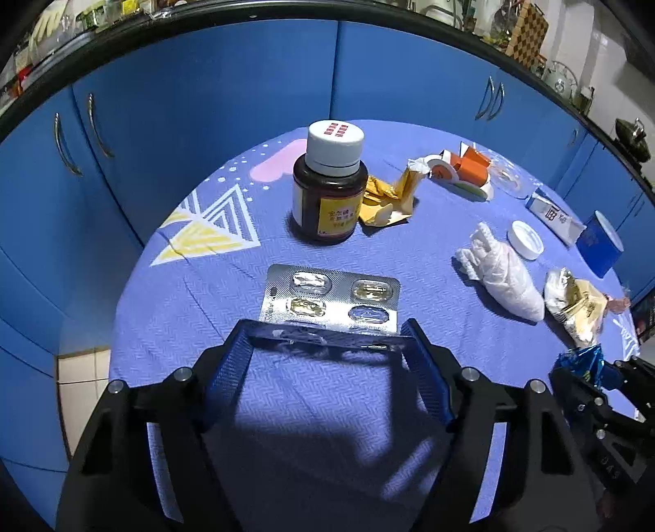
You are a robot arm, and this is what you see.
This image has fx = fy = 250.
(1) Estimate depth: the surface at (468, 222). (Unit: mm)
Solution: Roughly 194 millimetres.
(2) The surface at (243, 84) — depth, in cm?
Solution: Estimated at 25.6 centimetres.
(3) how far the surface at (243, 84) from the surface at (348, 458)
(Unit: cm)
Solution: Looks like 38.3 centimetres.
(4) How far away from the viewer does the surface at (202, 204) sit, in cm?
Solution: Around 17.5 centimetres.
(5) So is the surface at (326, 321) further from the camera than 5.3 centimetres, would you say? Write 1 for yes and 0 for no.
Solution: 1
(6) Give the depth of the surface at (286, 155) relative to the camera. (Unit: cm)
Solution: 22.3 centimetres or so.
